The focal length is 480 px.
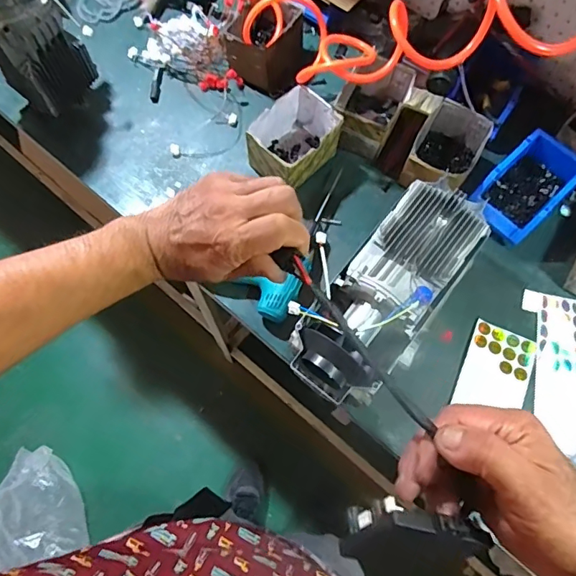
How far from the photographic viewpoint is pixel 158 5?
1034 millimetres

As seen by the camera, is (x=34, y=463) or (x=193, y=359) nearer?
(x=34, y=463)

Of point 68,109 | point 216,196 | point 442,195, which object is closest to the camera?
point 216,196

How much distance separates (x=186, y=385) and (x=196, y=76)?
89.7 cm

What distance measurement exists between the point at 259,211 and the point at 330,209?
521 millimetres

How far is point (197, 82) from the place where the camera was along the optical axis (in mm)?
974

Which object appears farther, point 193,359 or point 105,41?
point 193,359

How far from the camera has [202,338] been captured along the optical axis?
4.801ft

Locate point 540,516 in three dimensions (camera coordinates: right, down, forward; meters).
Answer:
(0.140, 0.126, 0.265)

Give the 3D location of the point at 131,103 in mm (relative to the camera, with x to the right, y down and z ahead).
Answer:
(-319, -376, 976)

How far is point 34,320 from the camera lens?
1.136ft

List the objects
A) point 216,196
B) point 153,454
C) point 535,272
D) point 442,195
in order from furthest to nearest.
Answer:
point 153,454 → point 535,272 → point 442,195 → point 216,196

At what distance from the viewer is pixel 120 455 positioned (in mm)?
1423

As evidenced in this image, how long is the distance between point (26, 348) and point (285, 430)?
1176mm

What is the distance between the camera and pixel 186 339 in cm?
147.0

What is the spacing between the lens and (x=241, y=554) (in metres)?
0.372

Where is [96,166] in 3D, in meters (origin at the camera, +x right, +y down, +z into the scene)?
(-0.368, -0.233, 0.920)

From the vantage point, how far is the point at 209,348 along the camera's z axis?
4.781 ft

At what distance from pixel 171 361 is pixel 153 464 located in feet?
0.987

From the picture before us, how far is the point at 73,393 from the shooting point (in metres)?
1.450

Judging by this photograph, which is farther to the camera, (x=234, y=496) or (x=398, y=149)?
(x=234, y=496)

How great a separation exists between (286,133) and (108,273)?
645 millimetres

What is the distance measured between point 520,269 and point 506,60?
1.286 feet
